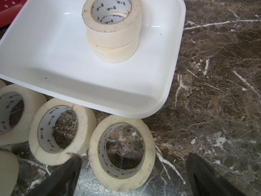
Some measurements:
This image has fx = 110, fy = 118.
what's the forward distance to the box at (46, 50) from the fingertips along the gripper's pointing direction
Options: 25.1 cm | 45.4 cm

25.1 cm

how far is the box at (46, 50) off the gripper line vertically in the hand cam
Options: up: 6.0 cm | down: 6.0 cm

up: 6.0 cm

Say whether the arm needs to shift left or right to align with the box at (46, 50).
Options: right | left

left

